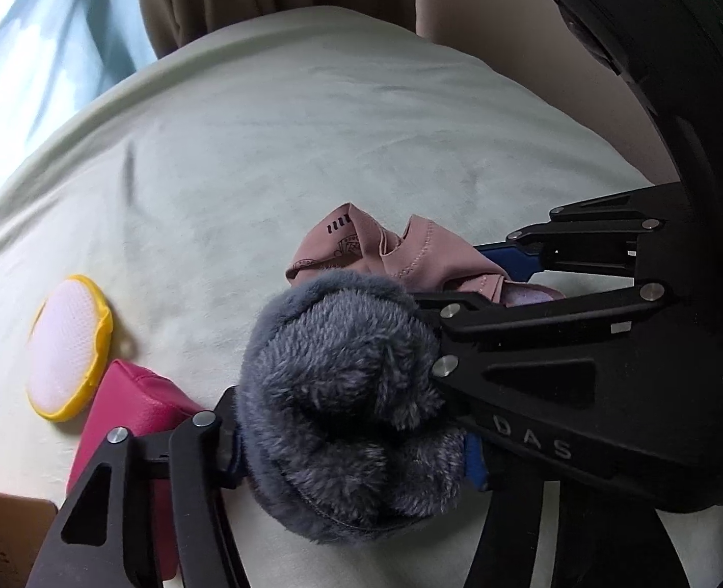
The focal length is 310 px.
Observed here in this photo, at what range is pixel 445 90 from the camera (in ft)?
0.902

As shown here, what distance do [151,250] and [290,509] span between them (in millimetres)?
188

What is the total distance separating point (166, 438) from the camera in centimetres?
7.2

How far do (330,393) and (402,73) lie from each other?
0.367m

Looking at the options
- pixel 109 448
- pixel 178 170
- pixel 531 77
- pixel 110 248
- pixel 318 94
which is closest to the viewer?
pixel 109 448

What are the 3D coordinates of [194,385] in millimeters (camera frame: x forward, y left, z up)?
(132, 81, -45)

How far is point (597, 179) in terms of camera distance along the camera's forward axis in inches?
7.97

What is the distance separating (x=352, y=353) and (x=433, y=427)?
0.031m

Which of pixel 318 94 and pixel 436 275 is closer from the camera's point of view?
pixel 436 275

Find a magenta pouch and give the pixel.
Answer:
[129, 411]

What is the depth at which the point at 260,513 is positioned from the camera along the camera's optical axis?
0.331 feet

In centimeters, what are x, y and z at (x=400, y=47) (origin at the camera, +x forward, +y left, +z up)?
(32.6, -5.6, 33.9)

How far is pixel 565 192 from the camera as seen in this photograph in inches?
7.59

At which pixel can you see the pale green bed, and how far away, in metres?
(256, 145), 0.230 metres

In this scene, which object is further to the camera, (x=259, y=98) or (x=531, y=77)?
(x=531, y=77)

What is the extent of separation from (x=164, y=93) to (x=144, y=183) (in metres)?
0.181

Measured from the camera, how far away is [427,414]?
0.253ft

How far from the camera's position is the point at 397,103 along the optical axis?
0.839 feet

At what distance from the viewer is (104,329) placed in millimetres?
134
